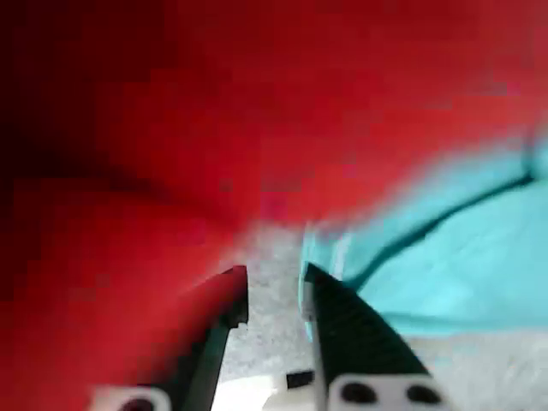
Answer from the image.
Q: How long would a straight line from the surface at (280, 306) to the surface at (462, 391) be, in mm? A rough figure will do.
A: 220 mm.
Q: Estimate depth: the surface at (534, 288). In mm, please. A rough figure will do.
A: 200 mm.
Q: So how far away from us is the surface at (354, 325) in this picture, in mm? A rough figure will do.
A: 98 mm.
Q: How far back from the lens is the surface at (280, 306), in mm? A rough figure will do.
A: 189 mm.
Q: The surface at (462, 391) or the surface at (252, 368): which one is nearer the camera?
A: The surface at (252, 368).
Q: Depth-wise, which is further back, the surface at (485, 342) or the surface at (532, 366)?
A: The surface at (532, 366).
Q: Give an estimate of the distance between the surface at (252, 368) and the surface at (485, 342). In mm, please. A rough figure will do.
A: 153 mm.
